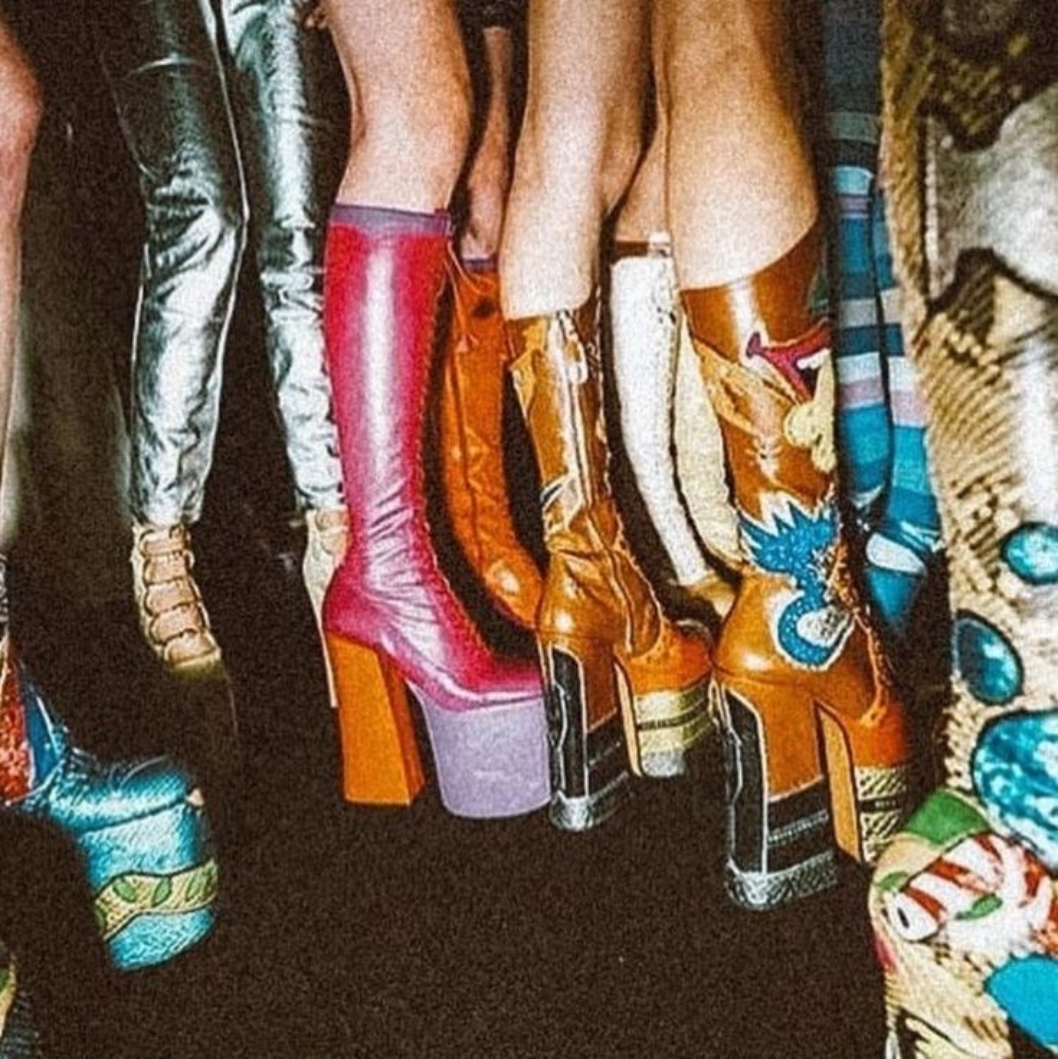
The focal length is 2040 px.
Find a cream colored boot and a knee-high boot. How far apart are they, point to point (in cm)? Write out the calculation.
Cream colored boot: pixel (668, 423), depth ≈ 209.4 cm
Knee-high boot: pixel (793, 603), depth ≈ 162.1 cm
Difference across the image ≈ 18.0 cm
Depth difference = 209.4 - 162.1 = 47.3 cm
Total distance = √(difference across the image² + depth difference²) = √(18.0² + 47.3²) = 50.6 cm
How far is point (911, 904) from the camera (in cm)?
130.0
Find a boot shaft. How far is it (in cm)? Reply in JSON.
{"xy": [577, 482], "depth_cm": 179.8}
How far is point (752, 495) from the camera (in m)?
1.617
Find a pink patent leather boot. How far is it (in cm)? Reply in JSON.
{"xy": [400, 556], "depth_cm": 185.6}
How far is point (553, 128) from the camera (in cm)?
184.2
